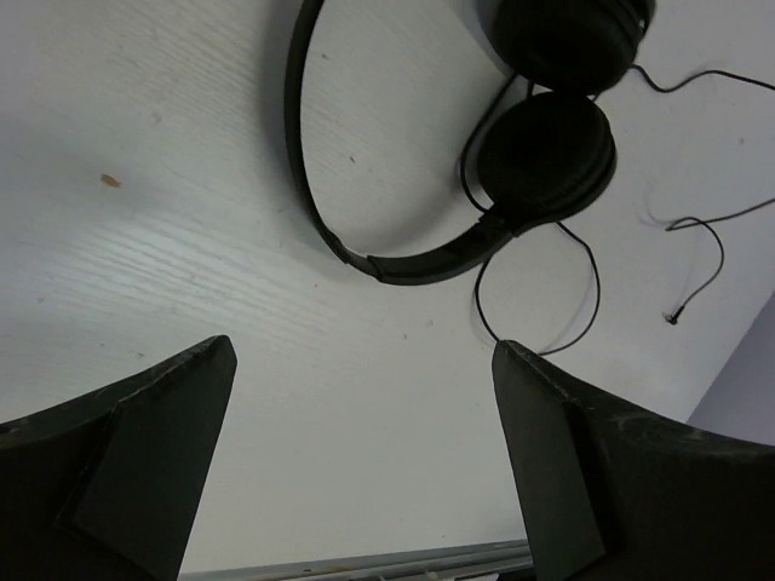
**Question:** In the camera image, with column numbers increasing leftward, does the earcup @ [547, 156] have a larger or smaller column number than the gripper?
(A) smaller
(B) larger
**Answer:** A

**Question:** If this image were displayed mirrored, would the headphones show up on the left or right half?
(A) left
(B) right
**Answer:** A

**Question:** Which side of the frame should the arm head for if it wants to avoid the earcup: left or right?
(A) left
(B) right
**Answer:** A

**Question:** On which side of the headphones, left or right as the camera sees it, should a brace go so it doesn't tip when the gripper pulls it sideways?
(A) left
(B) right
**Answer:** A

